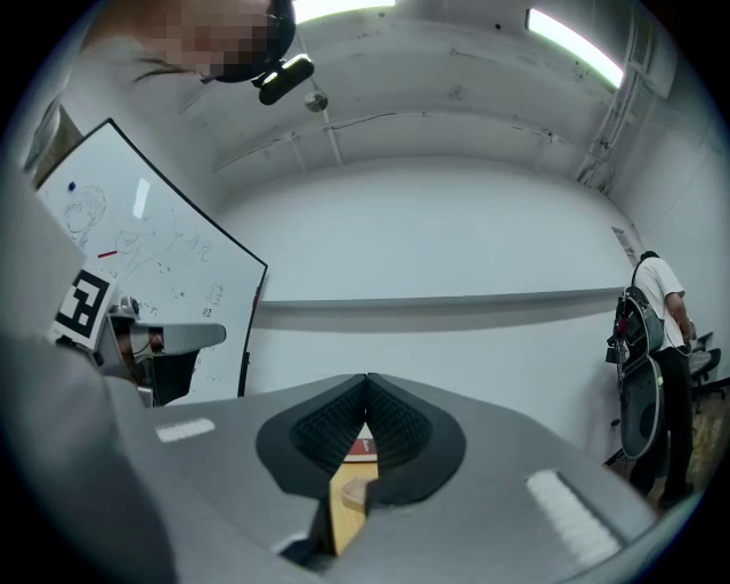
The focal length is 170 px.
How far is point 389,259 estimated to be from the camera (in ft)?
3.245

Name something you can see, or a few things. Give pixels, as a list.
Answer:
- tray [354, 491]

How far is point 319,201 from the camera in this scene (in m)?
1.370

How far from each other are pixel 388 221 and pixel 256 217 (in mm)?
1324

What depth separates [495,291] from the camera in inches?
31.66

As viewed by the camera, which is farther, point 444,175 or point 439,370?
point 444,175

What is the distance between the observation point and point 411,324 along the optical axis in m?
0.963

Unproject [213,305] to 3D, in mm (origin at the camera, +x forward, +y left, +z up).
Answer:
(669, 746, -80)

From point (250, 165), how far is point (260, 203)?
651mm

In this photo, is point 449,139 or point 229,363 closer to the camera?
point 229,363

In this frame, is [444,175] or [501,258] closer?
[501,258]

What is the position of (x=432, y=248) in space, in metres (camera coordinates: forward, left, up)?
(0.980, -0.392, 0.244)

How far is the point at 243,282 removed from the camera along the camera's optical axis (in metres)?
0.854

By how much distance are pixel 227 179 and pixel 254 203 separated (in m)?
0.830

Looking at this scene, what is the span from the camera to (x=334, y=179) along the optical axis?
1507 millimetres

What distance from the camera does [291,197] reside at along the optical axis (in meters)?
1.491

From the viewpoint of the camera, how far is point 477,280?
850mm

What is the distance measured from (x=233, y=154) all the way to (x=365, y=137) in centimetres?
168.0
